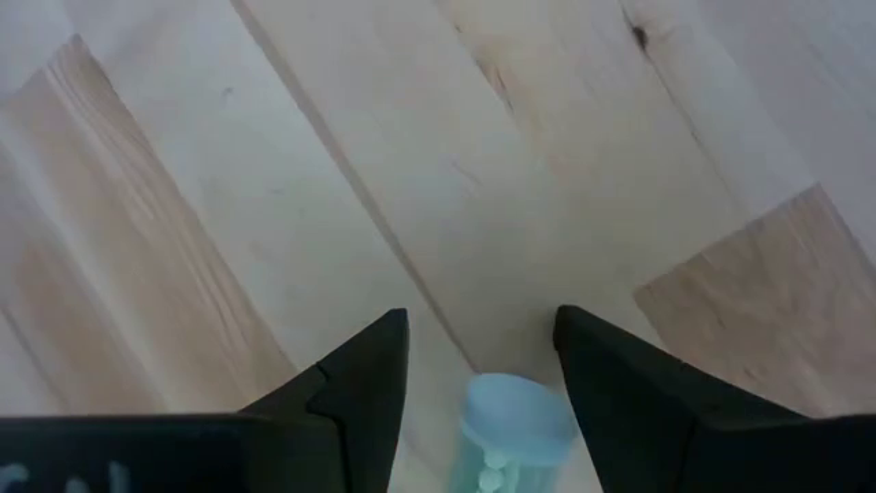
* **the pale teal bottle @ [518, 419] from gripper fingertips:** 24 mm
